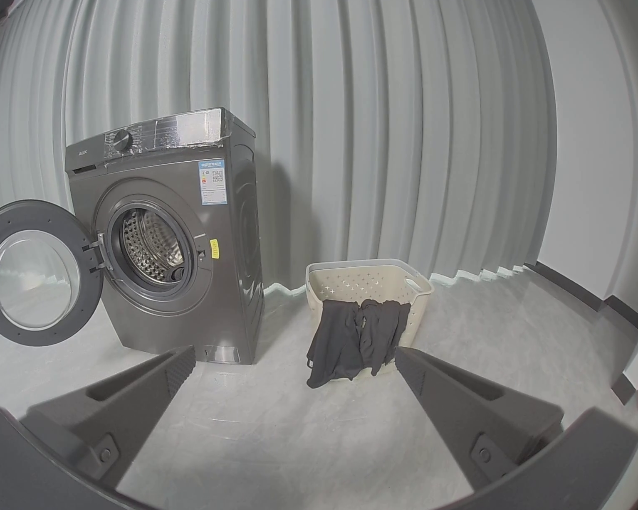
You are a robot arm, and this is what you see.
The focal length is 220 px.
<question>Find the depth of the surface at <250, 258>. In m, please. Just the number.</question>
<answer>0.751</answer>
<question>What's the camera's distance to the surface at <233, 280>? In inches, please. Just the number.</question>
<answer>23.1</answer>
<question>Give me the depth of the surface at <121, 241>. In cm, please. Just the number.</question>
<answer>56.0</answer>
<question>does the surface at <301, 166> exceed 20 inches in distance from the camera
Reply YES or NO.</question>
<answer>YES</answer>
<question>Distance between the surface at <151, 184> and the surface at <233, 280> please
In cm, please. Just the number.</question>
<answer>35.7</answer>
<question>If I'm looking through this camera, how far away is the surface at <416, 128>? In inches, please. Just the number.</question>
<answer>38.3</answer>
